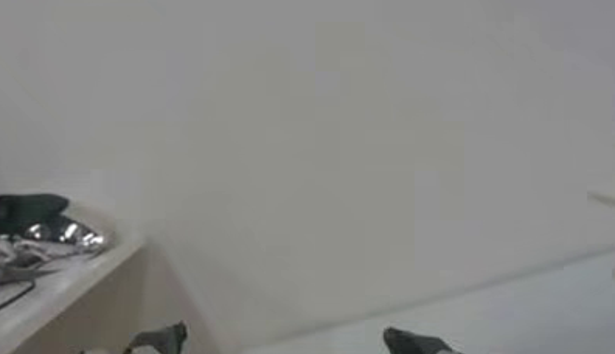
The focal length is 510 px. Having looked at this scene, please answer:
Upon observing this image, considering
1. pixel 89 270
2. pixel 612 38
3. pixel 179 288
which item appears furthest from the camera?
pixel 179 288

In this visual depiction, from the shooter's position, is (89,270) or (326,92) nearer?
(89,270)

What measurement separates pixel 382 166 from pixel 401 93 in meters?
0.094

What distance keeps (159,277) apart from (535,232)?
50.9 centimetres

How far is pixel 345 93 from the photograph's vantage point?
0.659 metres

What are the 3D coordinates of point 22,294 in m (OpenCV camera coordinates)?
(-0.304, 0.124, 0.513)

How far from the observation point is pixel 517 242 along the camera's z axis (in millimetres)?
672

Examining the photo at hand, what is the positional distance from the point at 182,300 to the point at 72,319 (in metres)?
0.177

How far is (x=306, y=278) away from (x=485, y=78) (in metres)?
0.341

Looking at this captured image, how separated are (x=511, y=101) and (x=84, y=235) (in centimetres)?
56.4

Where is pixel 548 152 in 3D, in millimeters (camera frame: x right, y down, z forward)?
(295, -28, 653)

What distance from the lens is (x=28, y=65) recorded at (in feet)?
2.232

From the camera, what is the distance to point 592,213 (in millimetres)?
660

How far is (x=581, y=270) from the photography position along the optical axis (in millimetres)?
636

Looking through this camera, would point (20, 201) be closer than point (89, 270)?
No

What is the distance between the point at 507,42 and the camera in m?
0.639

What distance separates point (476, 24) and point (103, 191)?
0.531 meters

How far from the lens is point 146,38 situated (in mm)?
664

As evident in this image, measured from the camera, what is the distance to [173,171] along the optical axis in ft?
2.261

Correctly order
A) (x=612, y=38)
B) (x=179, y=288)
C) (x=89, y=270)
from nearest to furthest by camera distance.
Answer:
(x=89, y=270), (x=612, y=38), (x=179, y=288)

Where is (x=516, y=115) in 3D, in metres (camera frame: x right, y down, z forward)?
(0.254, -0.074, 0.650)

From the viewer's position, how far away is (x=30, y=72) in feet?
2.234

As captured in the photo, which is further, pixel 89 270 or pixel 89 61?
pixel 89 61
